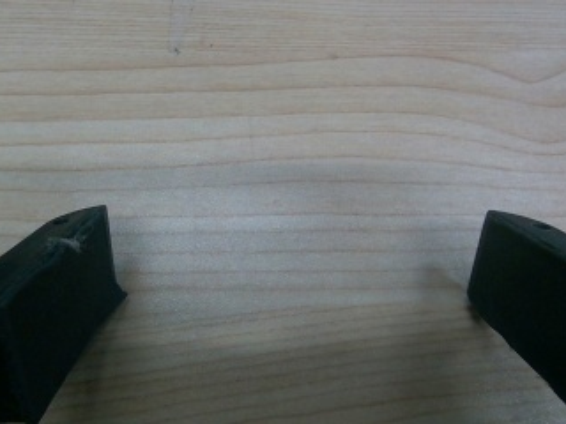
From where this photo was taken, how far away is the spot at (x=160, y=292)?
Approx. 9.7 cm
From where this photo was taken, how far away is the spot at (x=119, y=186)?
Approx. 10.9 cm
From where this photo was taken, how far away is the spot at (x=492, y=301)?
Approx. 8.1 cm
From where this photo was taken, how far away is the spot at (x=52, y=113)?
Approx. 11.8 cm
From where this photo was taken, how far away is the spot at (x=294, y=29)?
Approx. 14.1 cm
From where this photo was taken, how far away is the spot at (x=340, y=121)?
Approx. 12.4 cm
